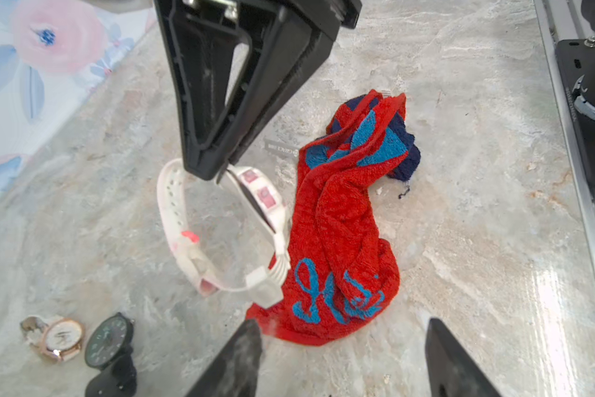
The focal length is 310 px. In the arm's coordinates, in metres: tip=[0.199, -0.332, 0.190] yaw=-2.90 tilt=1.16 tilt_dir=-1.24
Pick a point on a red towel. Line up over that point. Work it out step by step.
Red towel: pixel (342, 283)
Going straight down, the gripper lands at: (397, 385)
Offset right in the image ≈ -0.034 m
Offset up in the image ≈ 0.061 m
Image right, in the arm's axes = (cos(yaw), sin(yaw)) = (cos(-2.90), sin(-2.90)) = (-0.971, -0.239)
Image up, in the arm's axes = (-sin(yaw), cos(yaw)) = (0.239, -0.971)
Move = offset right × image right + offset up × image up = -0.034 × (-0.971, -0.239) + 0.061 × (0.239, -0.971) = (0.048, -0.051) m
New position = tip + move = (0.199, -0.332) + (0.048, -0.051) = (0.247, -0.383) m
Length of the move = √(0.048² + (-0.051)²) = 0.070 m
Lined up before moving (within 0.02 m)? 0.070 ≥ 0.02, so no
